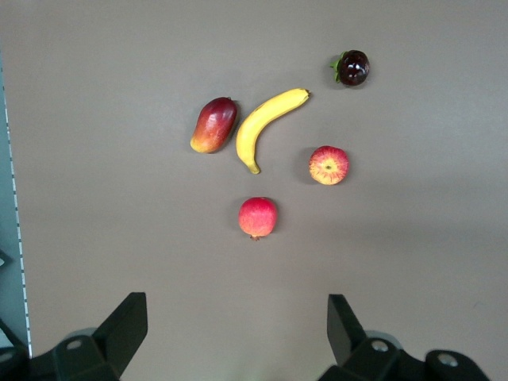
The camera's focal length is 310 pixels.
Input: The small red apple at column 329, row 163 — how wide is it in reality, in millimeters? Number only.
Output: 70
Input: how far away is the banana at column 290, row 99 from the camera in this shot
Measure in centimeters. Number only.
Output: 57.9
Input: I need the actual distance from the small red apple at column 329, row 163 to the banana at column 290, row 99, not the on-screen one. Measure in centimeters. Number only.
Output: 14.1
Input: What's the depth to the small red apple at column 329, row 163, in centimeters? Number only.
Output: 56.1
